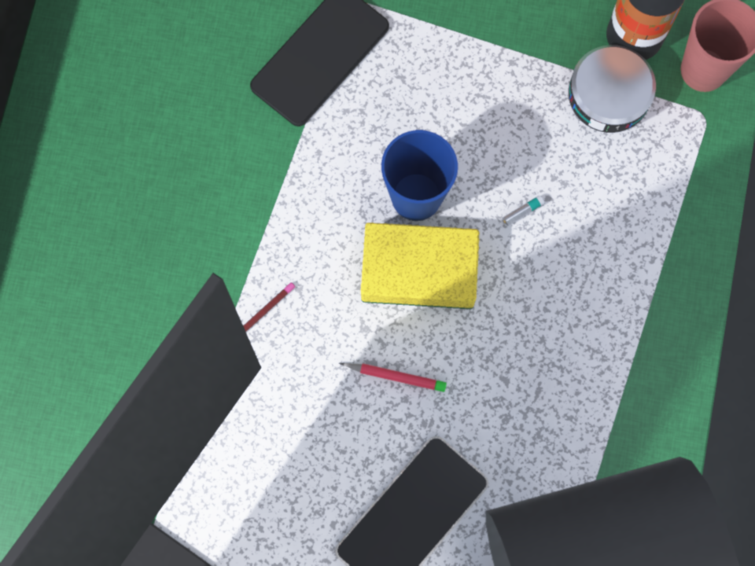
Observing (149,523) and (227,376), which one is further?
(149,523)

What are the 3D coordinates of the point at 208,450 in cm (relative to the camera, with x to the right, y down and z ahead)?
(-16.4, 16.2, 141.0)

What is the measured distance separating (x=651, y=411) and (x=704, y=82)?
337mm

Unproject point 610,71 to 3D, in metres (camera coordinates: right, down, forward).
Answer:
(0.235, -0.213, 1.463)

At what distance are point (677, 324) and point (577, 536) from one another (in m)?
0.70

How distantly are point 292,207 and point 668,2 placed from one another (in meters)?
0.42

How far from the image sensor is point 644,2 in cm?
137.3

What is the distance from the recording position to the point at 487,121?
148.8 centimetres

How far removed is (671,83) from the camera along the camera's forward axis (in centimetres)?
149.9

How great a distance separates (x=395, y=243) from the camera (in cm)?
141.8

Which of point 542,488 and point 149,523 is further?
point 542,488

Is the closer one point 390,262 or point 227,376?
point 227,376

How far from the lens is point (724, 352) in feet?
6.92

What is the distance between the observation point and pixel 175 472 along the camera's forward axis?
1.23 meters

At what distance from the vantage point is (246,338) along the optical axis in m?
1.15

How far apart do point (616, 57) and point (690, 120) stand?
10.3 cm

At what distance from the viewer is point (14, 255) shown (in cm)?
145.5
